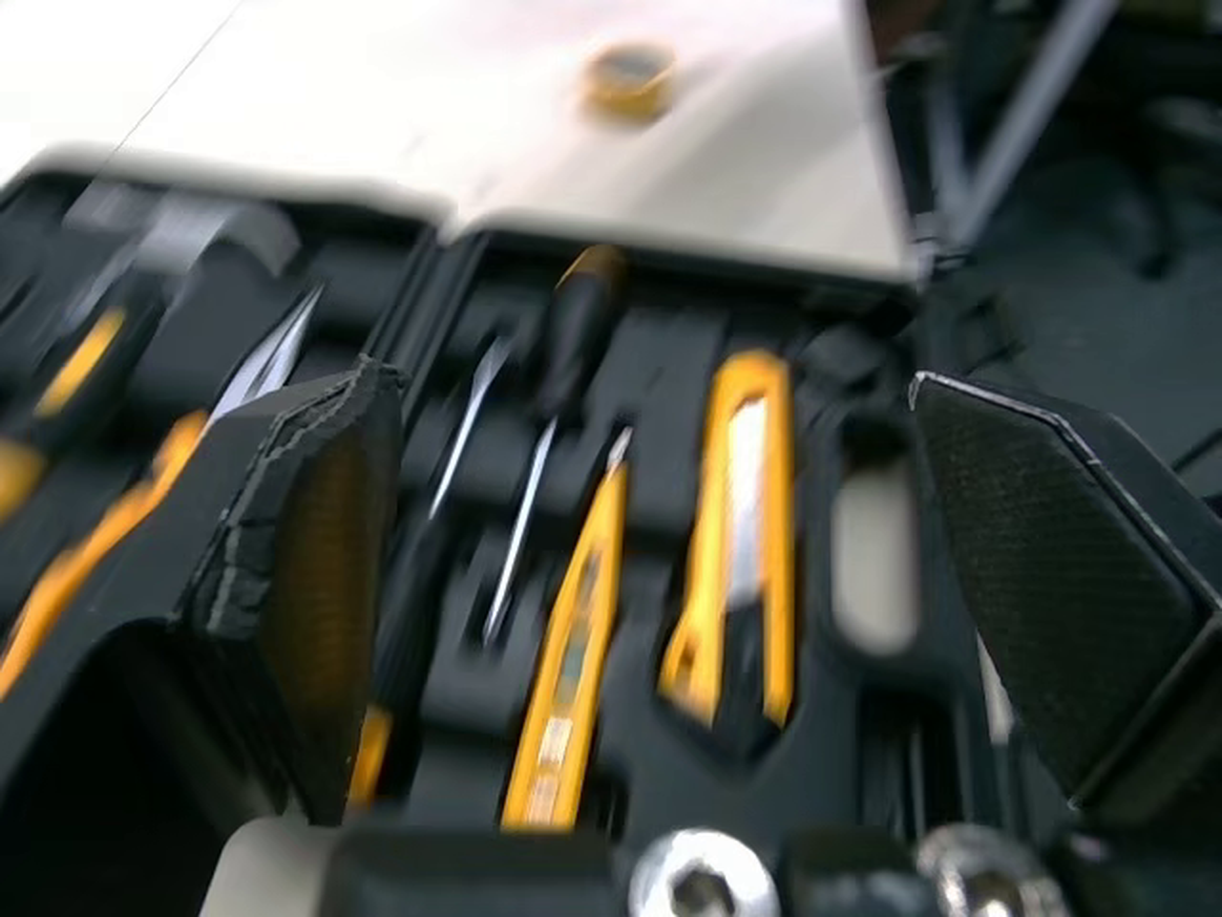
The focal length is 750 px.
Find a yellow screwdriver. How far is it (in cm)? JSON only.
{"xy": [558, 734], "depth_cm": 18.1}
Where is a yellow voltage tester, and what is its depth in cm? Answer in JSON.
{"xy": [728, 660], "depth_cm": 19.2}
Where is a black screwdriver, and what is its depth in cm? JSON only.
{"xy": [583, 314], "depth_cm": 24.0}
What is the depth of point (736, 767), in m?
0.178
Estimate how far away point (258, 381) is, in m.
0.227
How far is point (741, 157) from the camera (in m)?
0.321
